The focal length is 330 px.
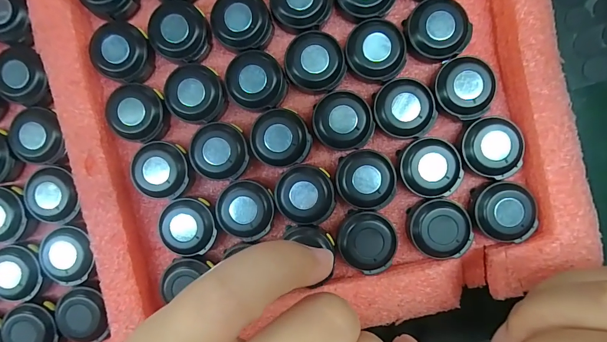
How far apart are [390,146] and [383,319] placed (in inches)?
3.38

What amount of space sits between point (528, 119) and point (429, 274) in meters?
0.09

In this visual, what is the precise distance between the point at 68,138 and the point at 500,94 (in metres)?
0.22

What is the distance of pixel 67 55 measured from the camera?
168mm

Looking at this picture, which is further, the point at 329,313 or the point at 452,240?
the point at 452,240

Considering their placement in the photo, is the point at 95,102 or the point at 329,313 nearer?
the point at 329,313

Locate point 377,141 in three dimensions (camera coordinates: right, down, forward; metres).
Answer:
(0.039, -0.015, 0.176)

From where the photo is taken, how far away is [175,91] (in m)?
0.17

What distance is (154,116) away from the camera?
169 mm

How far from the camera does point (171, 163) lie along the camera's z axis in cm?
17.1

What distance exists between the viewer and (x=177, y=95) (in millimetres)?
168

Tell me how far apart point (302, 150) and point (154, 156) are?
0.248 ft

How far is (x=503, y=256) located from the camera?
159 millimetres

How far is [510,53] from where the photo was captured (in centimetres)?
16.3

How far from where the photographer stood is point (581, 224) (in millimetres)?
155

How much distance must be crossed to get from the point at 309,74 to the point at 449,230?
0.339 ft

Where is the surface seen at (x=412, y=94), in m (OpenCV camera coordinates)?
(0.053, -0.037, 0.162)

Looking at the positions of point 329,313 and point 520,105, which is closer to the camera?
point 329,313

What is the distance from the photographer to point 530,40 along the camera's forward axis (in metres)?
0.15

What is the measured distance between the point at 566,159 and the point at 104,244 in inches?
9.00

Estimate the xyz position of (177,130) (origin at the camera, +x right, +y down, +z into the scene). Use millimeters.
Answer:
(-69, -22, 181)
